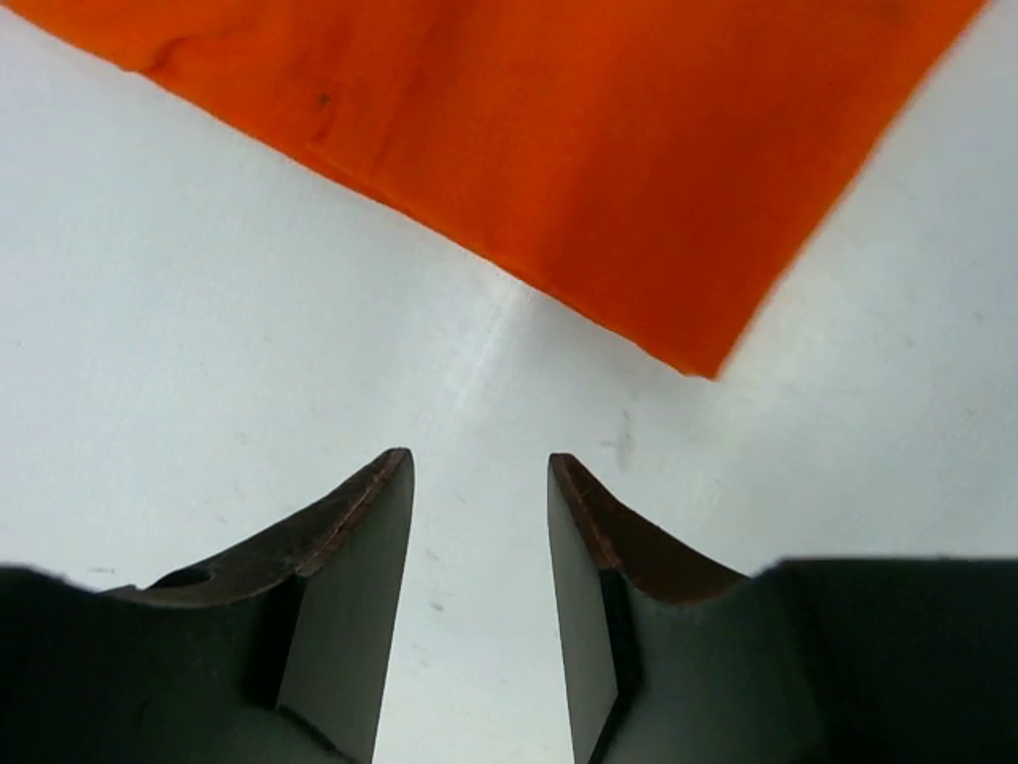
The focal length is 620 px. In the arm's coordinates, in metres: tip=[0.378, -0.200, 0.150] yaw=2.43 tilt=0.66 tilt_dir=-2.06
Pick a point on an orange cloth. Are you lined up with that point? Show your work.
Orange cloth: at (641, 155)
Spot straight below the gripper: (541, 361)
Offset right in the image ~ 0.039 m
Offset up in the image ~ 0.082 m
Image right, in the arm's axes = (cos(yaw), sin(yaw)) = (cos(2.43), sin(2.43)) = (-0.757, 0.653)
Image up, in the arm's axes = (-sin(yaw), cos(yaw)) = (-0.653, -0.757)
Move = offset right * image right + offset up * image up = 0.039 * (-0.757, 0.653) + 0.082 * (-0.653, -0.757) = (-0.083, -0.037) m
New position = tip + move = (0.378, -0.200) + (-0.083, -0.037) = (0.295, -0.237) m
Distance to move = sqrt((-0.083)**2 + (-0.037)**2) = 0.091 m
Lined up (within 0.02 m)? 0.091 >= 0.02, so no
